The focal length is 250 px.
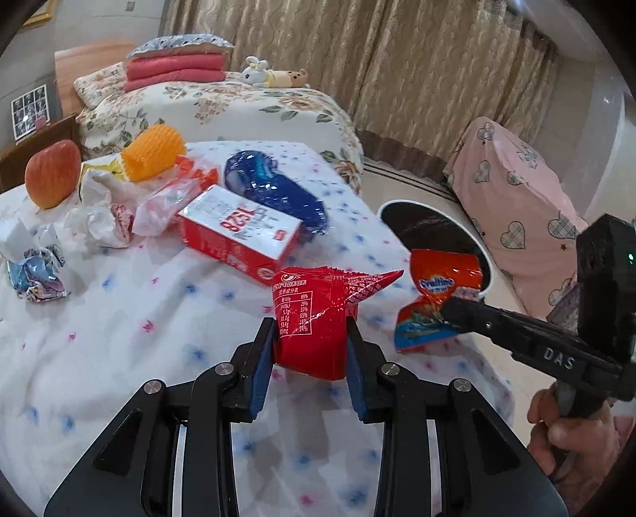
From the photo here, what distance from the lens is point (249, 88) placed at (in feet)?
2.990

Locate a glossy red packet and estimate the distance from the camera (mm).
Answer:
[313, 318], 107 mm

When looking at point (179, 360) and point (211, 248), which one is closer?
point (179, 360)

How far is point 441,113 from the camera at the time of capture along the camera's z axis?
1.536 meters

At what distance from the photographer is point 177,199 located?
0.171 m

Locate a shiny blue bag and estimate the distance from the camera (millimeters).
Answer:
[274, 191], 195 millimeters

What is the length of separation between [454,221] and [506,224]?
1293 mm

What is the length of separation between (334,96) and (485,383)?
2.020 m

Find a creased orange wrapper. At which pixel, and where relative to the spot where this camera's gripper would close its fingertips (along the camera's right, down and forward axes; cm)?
[441,290], offset (9.3, -1.5, 1.8)

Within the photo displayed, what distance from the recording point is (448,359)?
15.4 cm

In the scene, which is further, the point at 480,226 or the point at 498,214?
the point at 480,226

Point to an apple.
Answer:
(52, 173)

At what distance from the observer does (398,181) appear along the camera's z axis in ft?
5.727

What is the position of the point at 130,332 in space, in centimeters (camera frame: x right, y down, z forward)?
(-11.0, 4.5, 12.1)

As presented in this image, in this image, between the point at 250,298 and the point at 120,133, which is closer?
the point at 250,298

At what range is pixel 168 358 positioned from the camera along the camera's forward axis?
0.387ft

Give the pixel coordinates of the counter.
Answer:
(119,318)

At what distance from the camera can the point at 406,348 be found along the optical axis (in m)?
0.154

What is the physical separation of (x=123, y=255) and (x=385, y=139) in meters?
2.095

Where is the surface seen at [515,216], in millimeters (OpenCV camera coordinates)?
(1281, -278, 1075)

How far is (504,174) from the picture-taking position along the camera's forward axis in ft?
3.809

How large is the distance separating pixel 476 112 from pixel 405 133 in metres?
0.736
